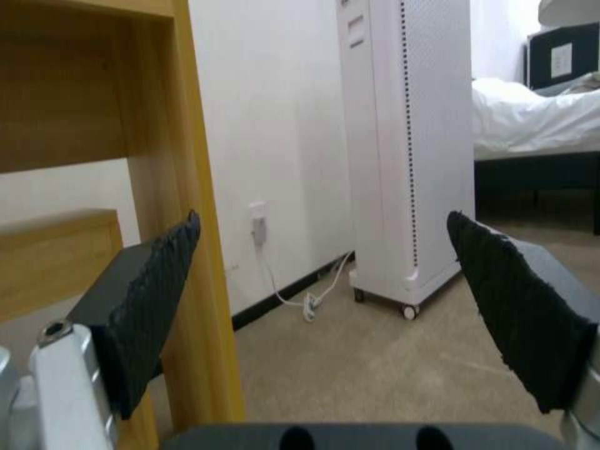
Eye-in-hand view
<question>the surface at (414,94) vs the surface at (27,293), which is further away</question>
<answer>The surface at (414,94) lies farther out.</answer>
<question>Which is at a greater distance from the camera, the surface at (420,255) or the surface at (273,49)?</question>
<answer>That would be the surface at (273,49).</answer>
<question>the depth at the surface at (367,261)?</question>
<answer>The depth is 120.8 cm.</answer>
<question>What's the distance from my viewpoint to the surface at (309,351)?</question>
<answer>Roughly 111.9 cm from the viewpoint.</answer>
<question>is the surface at (17,89) closer than 92 cm to the camera</question>
<answer>yes</answer>
<question>If you stretched a string from the surface at (420,255) straight to the surface at (27,293), how long would it be?</question>
<answer>Around 111.9 cm.</answer>
<question>What distance separates the surface at (309,351) from the surface at (367,261)?</question>
<answer>Approximately 34.6 cm.</answer>
